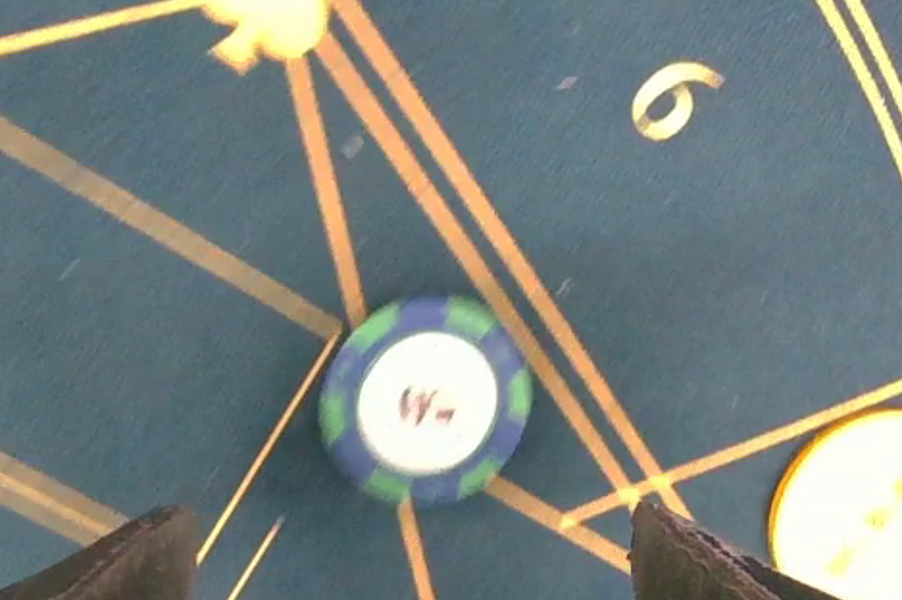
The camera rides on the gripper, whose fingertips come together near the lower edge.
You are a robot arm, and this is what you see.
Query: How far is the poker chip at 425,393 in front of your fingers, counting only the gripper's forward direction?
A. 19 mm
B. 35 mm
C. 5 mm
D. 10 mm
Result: B
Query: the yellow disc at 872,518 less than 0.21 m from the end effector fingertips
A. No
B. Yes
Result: B
